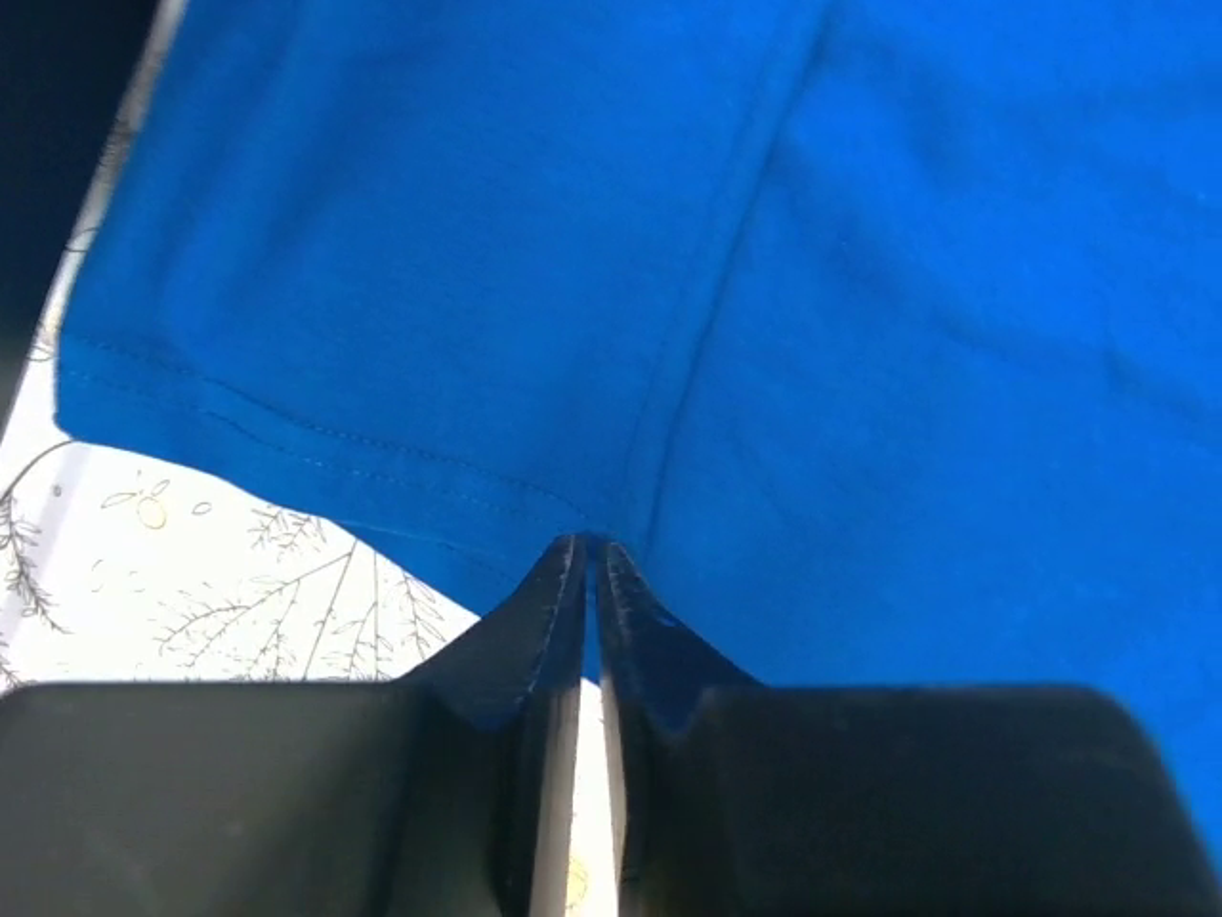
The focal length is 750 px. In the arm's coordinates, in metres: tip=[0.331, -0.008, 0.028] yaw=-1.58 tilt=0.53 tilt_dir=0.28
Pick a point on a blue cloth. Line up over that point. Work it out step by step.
Blue cloth: pixel (816, 300)
Going straight down, the gripper lands at: (591, 549)
Gap right in the picture: about 0.040 m
Gap up in the picture: about 0.049 m
Picture right, in the arm's axes = (cos(yaw), sin(yaw)) = (cos(-1.58), sin(-1.58)) = (-0.009, -1.000)
Picture up, in the arm's axes = (-sin(yaw), cos(yaw)) = (1.000, -0.009)
Move = gap right * picture right + gap up * picture up = 0.040 * (-0.009, -1.000) + 0.049 * (1.000, -0.009) = (0.049, -0.040) m
Goal = tip + move = (0.331, -0.008) + (0.049, -0.040) = (0.380, -0.048) m
Distance to move = sqrt(0.049^2 + (-0.040)^2) = 0.063 m
Lined up before moving (within 0.02 m)? 0.063 >= 0.02, so no
